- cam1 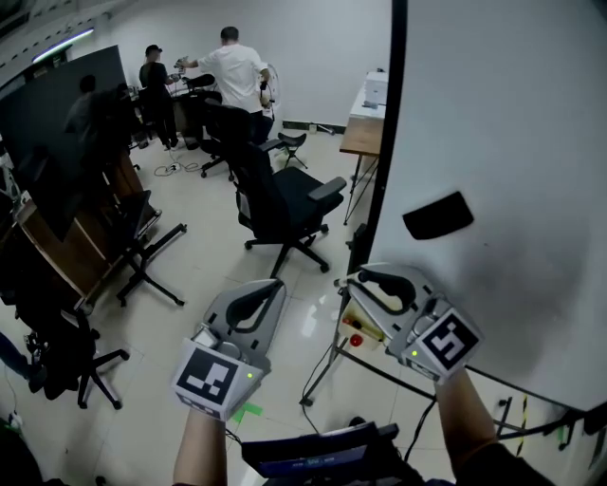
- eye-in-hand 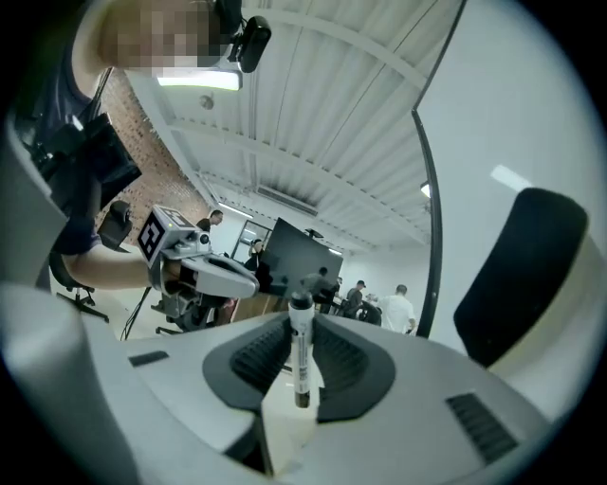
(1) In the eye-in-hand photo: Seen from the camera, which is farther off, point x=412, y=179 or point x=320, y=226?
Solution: The farther one is point x=320, y=226.
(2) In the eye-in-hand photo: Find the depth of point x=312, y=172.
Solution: Estimated at 2.14m.
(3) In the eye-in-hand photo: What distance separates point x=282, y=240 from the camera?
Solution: Around 1.35m.
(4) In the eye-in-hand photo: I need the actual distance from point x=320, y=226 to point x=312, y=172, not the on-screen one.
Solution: I'd say 2.00m.
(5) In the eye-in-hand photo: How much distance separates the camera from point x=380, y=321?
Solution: Its depth is about 0.66m.
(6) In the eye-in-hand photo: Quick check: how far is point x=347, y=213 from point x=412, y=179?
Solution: roughly 1.66m
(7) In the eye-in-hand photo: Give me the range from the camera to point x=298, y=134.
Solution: Approximately 1.69m.
